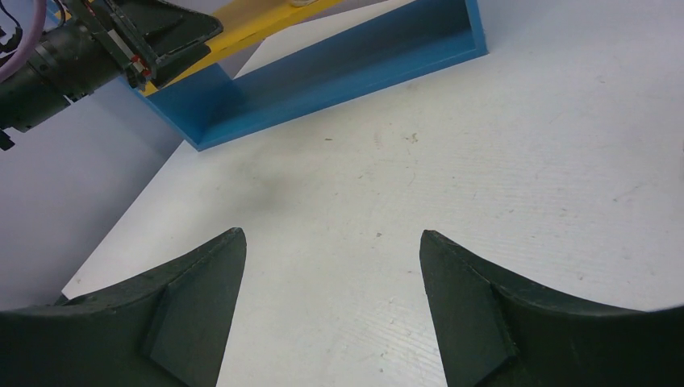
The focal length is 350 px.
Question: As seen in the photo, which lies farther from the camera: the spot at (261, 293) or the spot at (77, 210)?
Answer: spot at (77, 210)

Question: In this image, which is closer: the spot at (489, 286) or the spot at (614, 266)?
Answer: spot at (489, 286)

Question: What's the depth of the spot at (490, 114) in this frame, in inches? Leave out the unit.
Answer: 14.5

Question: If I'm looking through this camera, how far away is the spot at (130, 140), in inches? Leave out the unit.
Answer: 26.8

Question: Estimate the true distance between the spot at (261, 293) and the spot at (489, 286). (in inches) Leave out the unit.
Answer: 12.5

